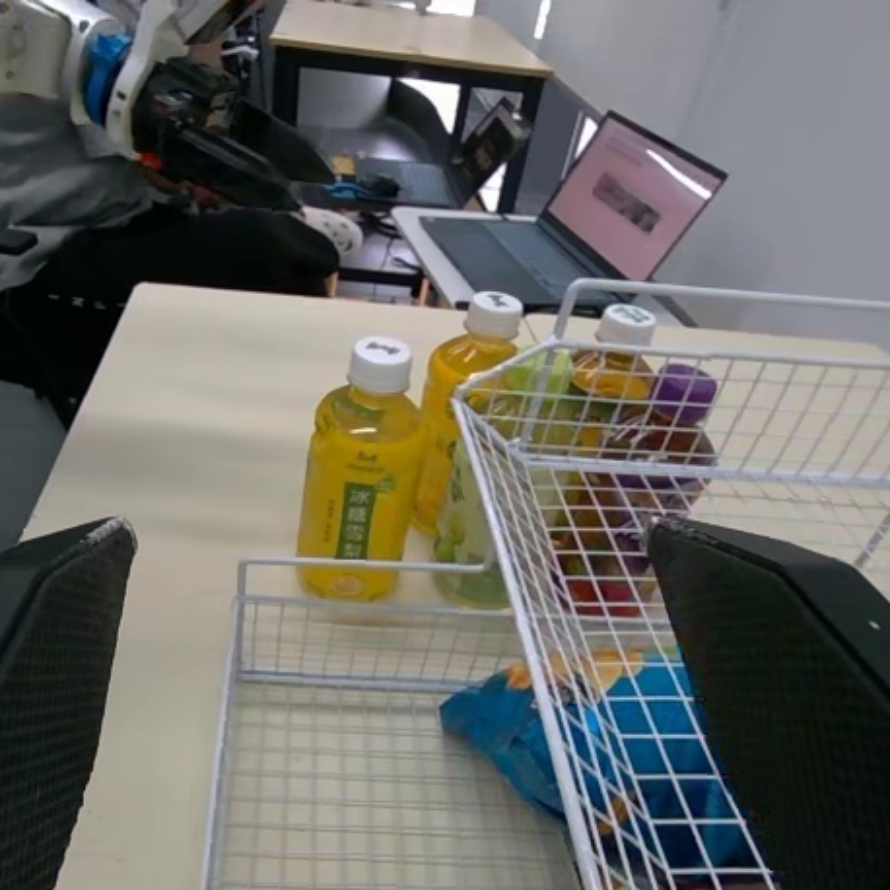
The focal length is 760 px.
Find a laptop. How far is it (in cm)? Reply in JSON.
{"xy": [634, 193], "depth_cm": 106.5}
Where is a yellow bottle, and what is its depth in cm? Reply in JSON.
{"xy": [366, 447], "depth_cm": 35.8}
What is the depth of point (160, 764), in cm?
33.2
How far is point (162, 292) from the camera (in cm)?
70.4
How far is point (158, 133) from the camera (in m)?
0.389
